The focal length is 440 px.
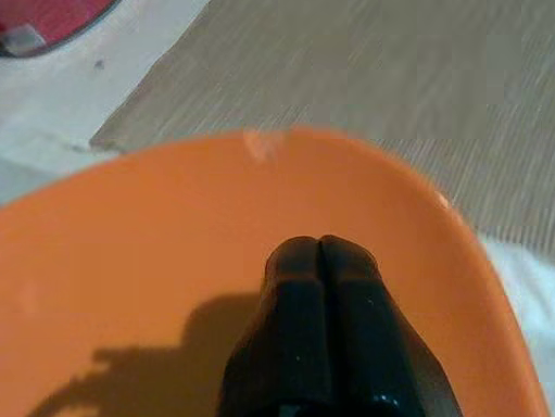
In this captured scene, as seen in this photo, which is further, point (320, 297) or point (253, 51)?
point (253, 51)

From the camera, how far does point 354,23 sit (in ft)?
0.598

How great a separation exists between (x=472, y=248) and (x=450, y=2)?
108 millimetres

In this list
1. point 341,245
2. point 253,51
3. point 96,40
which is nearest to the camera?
point 341,245

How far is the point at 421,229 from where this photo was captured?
0.119 metres

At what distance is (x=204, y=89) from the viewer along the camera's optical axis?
0.193 meters

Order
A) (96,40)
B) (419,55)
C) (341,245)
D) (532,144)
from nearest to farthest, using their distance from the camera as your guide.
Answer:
1. (341,245)
2. (532,144)
3. (419,55)
4. (96,40)

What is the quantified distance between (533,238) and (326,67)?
10.1 centimetres

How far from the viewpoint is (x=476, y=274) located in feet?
0.349

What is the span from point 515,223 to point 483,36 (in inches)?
3.05

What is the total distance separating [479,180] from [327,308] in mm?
72

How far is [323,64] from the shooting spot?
174mm

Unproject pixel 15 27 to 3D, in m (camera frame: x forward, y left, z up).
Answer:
(0.270, 0.161, 0.111)

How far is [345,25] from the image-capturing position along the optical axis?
0.183 meters

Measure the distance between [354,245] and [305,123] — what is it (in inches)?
2.93

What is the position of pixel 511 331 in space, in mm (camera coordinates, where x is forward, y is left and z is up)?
(95, -52, -28)

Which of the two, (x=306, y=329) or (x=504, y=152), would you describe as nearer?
(x=306, y=329)

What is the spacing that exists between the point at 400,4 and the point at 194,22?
0.111 m

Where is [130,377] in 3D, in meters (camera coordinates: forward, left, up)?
(0.125, 0.043, -0.049)

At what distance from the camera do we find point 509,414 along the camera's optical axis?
0.274 feet

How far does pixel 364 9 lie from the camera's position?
18.6 cm

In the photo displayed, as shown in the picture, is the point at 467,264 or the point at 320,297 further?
the point at 467,264

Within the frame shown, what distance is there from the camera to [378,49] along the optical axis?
0.168 m
